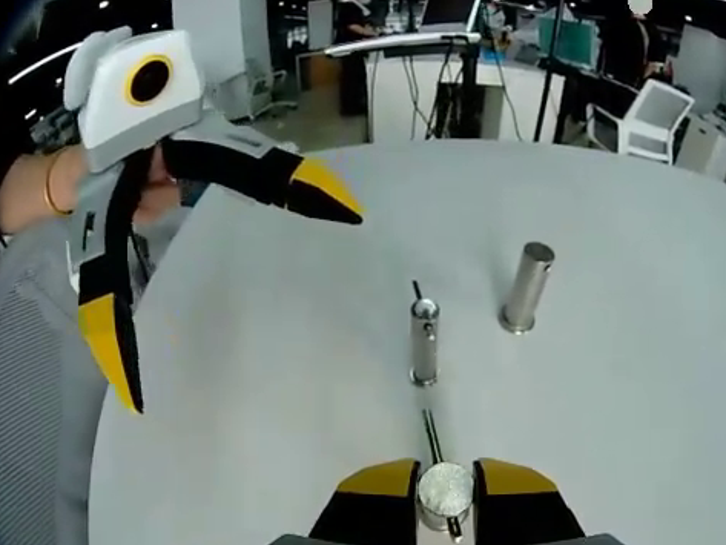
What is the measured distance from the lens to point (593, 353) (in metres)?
0.18

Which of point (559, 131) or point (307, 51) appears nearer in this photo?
point (559, 131)

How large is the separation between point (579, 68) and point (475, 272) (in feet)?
5.46

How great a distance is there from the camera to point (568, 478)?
122mm

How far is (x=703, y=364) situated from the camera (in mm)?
142

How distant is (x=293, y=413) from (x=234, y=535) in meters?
0.09

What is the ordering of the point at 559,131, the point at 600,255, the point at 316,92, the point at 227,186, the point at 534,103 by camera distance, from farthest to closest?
1. the point at 316,92
2. the point at 559,131
3. the point at 534,103
4. the point at 600,255
5. the point at 227,186

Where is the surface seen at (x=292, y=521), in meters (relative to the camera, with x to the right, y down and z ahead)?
(-0.045, 0.126, 0.132)

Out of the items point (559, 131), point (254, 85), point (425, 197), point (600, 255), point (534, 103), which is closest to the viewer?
point (600, 255)

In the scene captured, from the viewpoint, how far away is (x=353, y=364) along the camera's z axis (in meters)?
0.20

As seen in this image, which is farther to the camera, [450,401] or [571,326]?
[571,326]

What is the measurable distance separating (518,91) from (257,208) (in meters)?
1.88

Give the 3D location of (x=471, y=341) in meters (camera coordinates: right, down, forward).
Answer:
(0.071, 0.045, 0.200)

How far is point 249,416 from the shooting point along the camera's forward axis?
0.18 meters

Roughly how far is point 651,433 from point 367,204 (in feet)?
1.07

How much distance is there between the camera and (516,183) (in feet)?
1.16

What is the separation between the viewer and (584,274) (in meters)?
0.23

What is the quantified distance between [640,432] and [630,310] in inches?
4.30

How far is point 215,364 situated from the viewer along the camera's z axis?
214 mm

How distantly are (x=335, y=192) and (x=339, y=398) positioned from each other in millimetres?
118

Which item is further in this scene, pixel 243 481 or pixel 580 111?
pixel 580 111

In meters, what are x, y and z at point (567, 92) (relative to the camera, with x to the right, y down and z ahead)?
(1.270, -1.288, 1.634)

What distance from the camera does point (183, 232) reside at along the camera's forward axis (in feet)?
1.20
